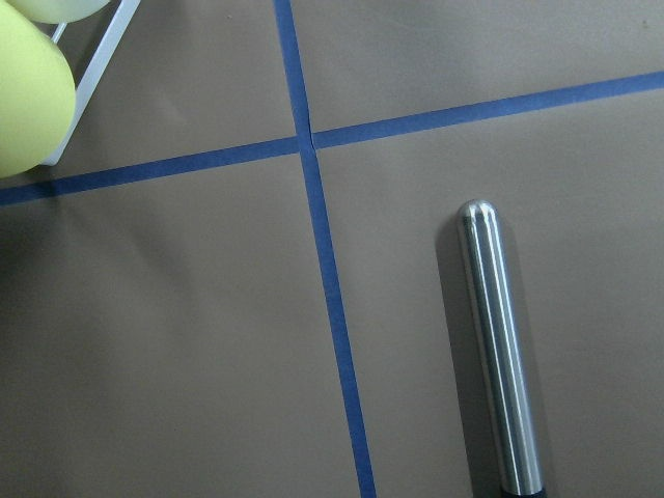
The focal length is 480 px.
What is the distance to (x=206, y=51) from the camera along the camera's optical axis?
0.932ft

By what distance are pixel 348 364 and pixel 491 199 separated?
0.133 meters

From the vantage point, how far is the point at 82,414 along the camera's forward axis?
0.305 m

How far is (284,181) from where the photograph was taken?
11.42 inches

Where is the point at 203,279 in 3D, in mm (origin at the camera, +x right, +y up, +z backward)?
(-79, -17, -296)

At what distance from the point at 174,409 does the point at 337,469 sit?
0.109 meters

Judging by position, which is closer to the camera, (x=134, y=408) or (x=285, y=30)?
(x=285, y=30)

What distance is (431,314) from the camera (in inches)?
11.64

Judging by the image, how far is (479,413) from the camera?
300 mm

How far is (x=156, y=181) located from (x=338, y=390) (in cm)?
17.0

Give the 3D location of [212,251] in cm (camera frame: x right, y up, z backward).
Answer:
(-7.3, 0.0, -29.5)

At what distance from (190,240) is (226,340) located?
6.6 centimetres

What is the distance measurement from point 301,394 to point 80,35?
252mm

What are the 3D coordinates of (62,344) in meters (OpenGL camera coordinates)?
(-0.168, -0.058, -0.301)

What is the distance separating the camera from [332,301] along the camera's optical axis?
0.296 metres

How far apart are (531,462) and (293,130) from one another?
0.241 meters

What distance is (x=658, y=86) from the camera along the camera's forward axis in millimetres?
281

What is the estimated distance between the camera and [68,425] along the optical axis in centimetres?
30.5

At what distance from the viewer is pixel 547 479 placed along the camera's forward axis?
303 millimetres
